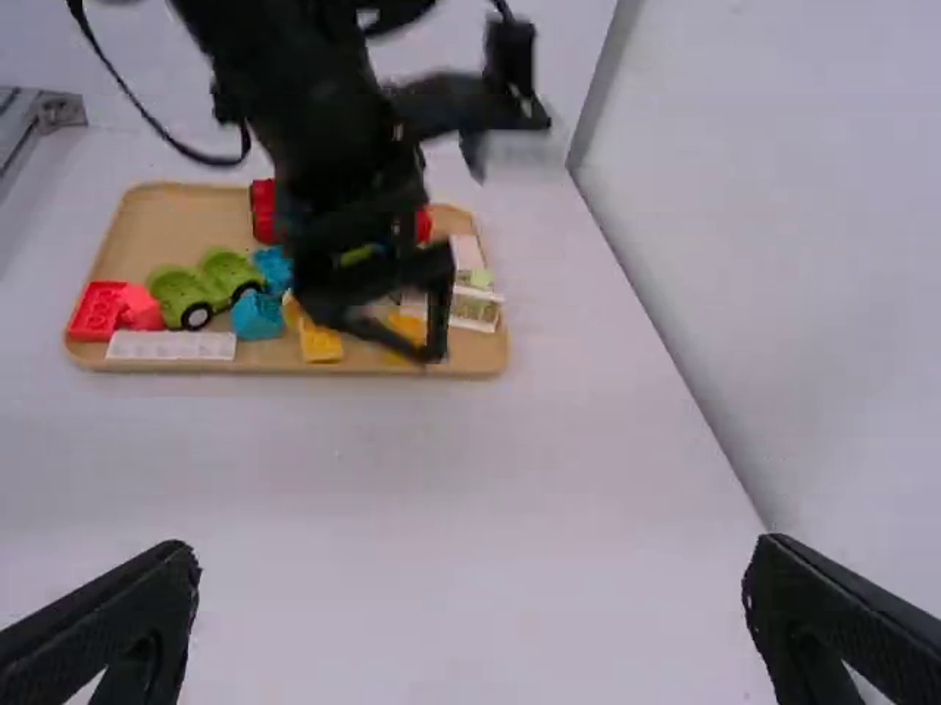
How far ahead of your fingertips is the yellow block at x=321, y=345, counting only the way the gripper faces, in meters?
The yellow block at x=321, y=345: 0.378 m.
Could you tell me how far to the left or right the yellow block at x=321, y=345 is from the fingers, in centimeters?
About 13.2 cm to the left.
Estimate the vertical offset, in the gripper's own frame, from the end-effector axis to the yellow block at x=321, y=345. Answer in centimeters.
Go 13.2 cm down.
